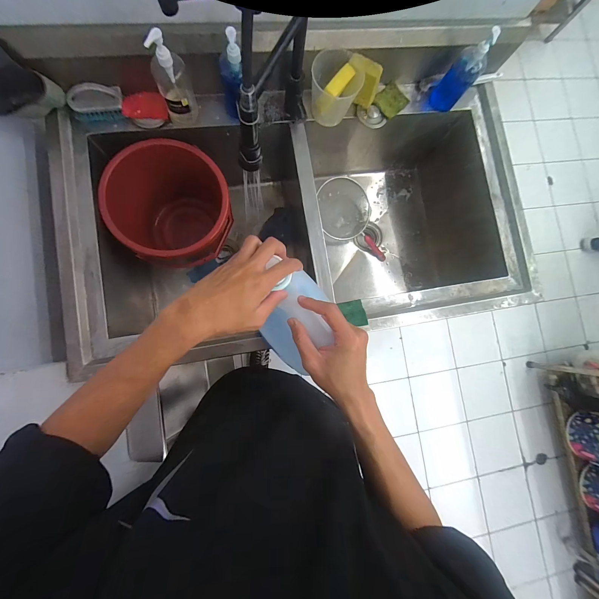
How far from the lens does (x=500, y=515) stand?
154.6 cm

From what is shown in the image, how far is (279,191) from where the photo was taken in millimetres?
1032

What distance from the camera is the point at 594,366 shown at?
1.422m

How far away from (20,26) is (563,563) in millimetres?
3003

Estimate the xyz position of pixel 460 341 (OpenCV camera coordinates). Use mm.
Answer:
(933, 244, 1616)

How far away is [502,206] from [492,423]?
1377 millimetres

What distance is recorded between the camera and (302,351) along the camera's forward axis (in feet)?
1.153

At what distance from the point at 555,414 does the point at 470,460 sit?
0.524 m

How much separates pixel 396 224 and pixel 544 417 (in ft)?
4.827

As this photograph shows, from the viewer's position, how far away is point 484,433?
1.572m

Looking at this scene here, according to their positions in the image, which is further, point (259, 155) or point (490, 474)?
point (490, 474)

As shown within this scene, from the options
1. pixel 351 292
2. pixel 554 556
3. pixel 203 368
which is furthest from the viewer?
pixel 554 556

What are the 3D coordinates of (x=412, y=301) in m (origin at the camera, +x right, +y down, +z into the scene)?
(0.296, 0.005, 0.730)

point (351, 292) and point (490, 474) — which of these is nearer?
point (351, 292)

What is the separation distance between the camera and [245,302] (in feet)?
1.047

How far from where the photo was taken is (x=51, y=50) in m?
0.564

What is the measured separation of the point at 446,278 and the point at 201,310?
3.091 feet

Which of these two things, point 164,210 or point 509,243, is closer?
point 509,243

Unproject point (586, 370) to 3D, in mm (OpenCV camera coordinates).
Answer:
(1467, 362, 1428)

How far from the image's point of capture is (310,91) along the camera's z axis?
69.0cm

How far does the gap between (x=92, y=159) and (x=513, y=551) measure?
2.529 metres

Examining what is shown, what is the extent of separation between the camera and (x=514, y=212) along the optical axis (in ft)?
2.560

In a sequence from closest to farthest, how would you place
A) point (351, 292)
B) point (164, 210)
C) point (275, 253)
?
point (275, 253), point (164, 210), point (351, 292)
